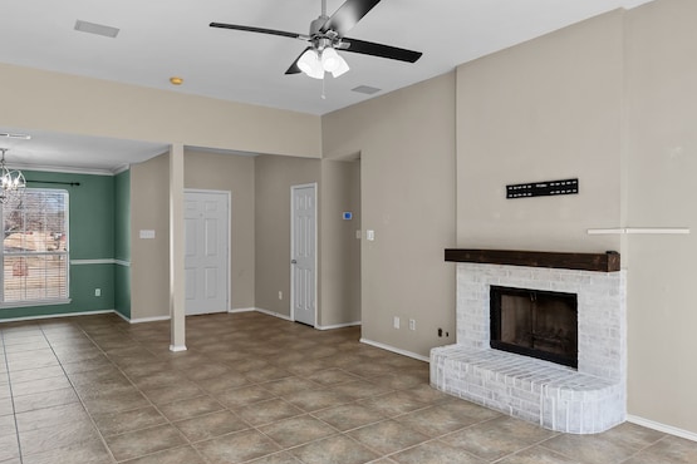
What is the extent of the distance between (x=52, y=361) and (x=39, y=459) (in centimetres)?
254

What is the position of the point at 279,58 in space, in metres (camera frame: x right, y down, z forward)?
(-0.62, -1.56, 4.53)

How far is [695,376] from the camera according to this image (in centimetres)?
328

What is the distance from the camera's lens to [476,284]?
4.51m

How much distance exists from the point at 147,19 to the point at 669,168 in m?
3.81

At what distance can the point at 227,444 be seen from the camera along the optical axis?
3141mm

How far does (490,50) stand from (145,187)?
17.0 feet

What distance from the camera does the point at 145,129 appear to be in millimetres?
5404

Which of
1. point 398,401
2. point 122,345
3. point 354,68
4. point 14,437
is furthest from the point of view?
point 122,345

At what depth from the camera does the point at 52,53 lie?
436cm

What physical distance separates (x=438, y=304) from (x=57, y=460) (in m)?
3.50

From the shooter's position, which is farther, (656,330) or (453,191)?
(453,191)

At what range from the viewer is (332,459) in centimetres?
295

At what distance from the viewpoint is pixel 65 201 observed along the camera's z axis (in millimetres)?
7802

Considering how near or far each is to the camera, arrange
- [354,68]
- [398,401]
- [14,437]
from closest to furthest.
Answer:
[14,437], [398,401], [354,68]

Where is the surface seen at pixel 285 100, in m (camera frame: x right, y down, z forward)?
(-0.75, -1.56, 5.99)

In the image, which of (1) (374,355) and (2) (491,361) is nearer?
(2) (491,361)

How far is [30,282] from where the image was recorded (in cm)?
756

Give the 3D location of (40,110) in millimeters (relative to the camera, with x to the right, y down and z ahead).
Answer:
(-2952, -1161, 4793)

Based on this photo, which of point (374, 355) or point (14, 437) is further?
point (374, 355)

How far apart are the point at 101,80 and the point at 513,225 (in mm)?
4266

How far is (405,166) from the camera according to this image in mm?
5512

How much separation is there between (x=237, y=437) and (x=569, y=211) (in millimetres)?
2919
